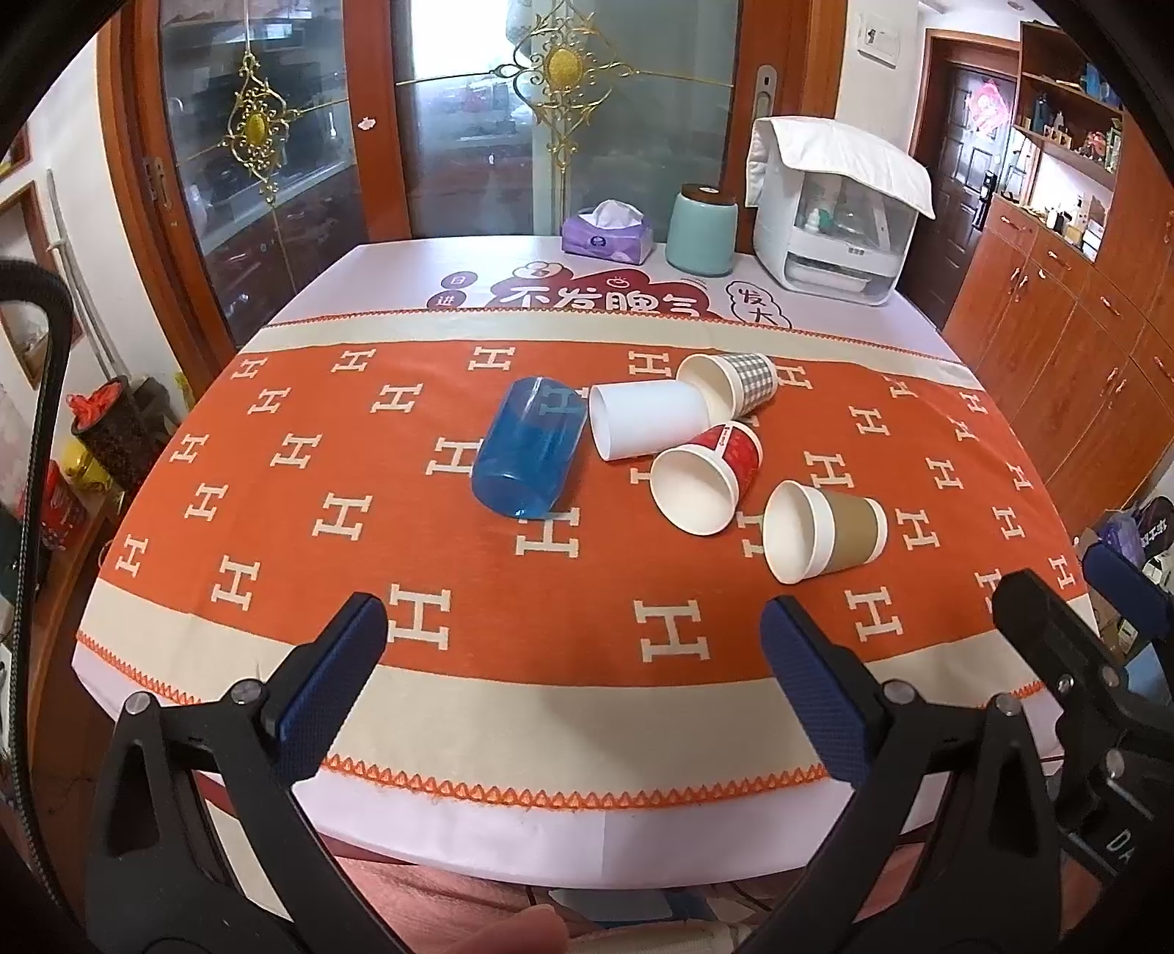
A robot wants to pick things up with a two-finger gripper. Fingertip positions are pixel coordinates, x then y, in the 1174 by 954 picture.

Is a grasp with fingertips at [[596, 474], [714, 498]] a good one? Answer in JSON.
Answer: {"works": false, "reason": "finger_hits_object"}

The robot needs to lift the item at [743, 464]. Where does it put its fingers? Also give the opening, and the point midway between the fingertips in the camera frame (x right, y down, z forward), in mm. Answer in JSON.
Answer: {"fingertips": [[677, 444], [762, 498]], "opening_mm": 82, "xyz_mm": [112, 7, 340]}

